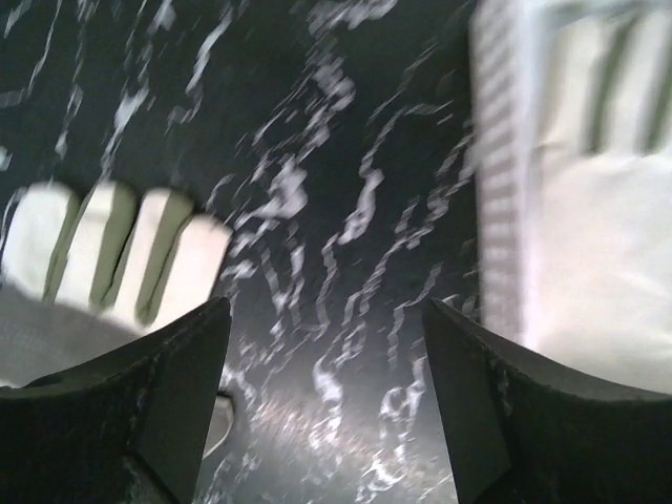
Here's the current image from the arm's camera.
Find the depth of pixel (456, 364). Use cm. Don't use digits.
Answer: Eleven centimetres
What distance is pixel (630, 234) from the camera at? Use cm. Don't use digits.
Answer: Twenty-seven centimetres
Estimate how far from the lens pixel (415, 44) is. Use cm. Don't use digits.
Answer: Twenty-eight centimetres
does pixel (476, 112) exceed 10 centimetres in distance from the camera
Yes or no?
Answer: Yes
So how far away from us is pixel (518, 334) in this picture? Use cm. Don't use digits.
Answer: Twenty-six centimetres
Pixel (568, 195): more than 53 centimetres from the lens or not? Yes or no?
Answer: No
